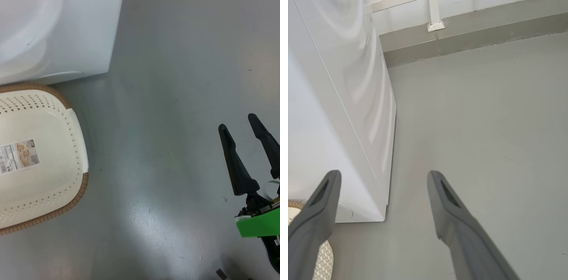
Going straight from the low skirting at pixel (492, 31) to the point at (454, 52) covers 0.16 meters.
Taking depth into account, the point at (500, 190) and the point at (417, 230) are 0.20 meters apart.
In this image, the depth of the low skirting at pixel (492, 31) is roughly 0.99 meters.
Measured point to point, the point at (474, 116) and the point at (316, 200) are 0.65 meters apart.
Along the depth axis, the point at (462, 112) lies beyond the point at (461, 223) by 0.64 meters.
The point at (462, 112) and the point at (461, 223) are 0.66 meters apart.
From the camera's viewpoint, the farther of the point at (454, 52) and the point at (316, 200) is the point at (454, 52).
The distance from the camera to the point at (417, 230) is 0.45 meters.
